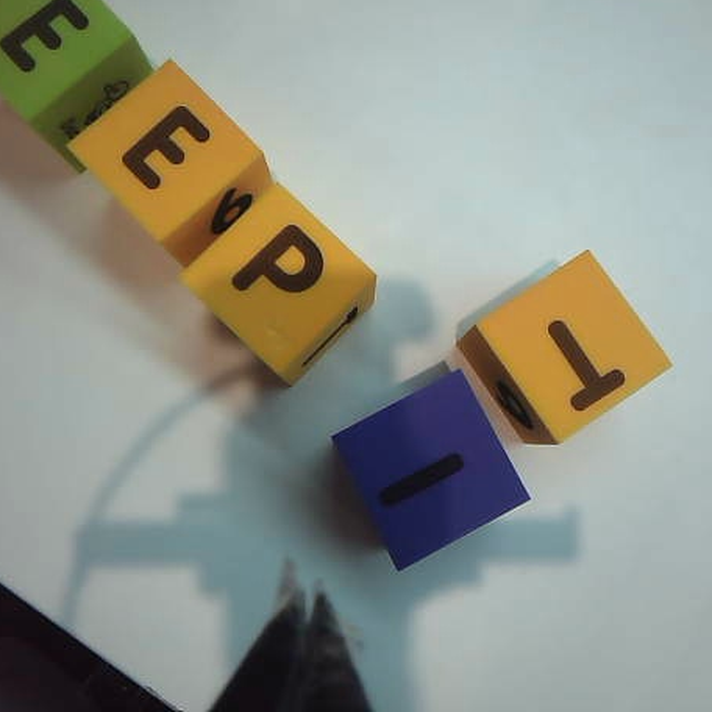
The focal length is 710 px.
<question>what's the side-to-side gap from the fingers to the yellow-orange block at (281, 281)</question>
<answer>Left 1.0 inches.</answer>
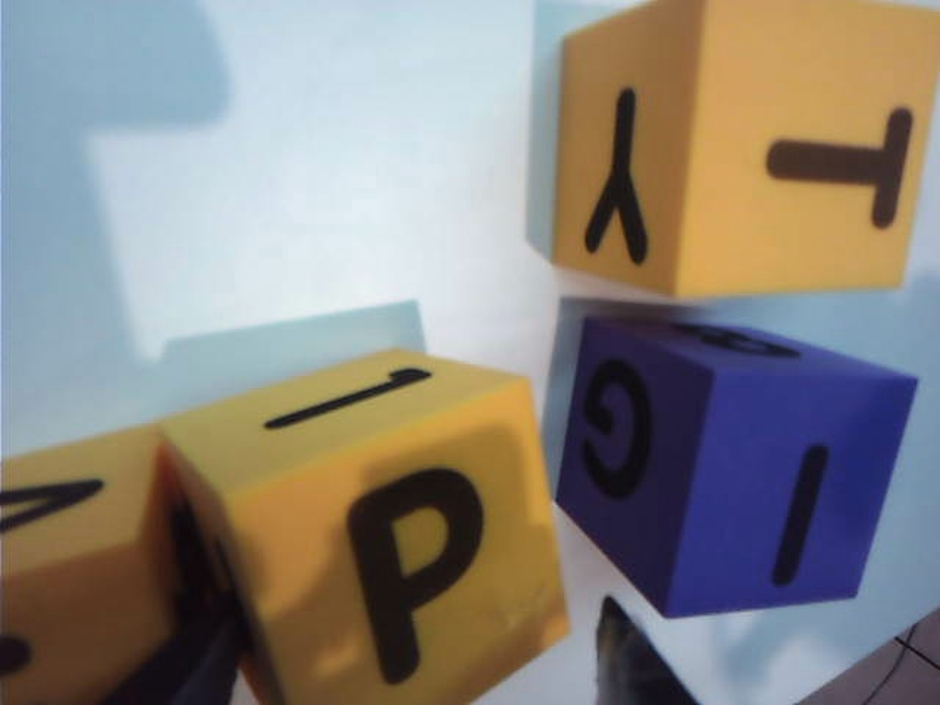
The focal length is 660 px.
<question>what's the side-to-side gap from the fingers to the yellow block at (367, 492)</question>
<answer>Left 0.3 inches.</answer>
